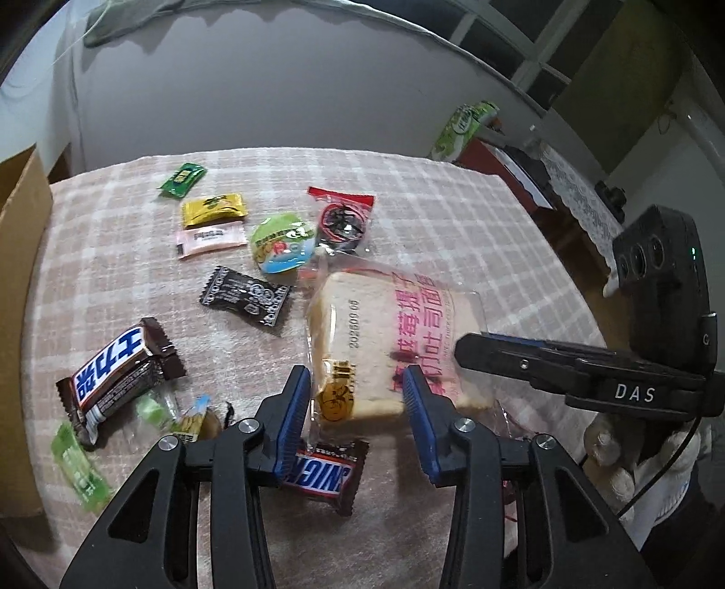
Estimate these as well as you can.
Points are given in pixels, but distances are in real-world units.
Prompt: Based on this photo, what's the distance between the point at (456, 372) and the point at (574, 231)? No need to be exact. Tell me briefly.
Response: Straight line: 1523 mm.

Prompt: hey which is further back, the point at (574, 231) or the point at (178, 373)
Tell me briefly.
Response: Looks like the point at (574, 231).

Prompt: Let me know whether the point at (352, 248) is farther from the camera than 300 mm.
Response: no

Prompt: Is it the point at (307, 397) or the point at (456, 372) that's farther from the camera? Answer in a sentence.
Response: I think the point at (456, 372).

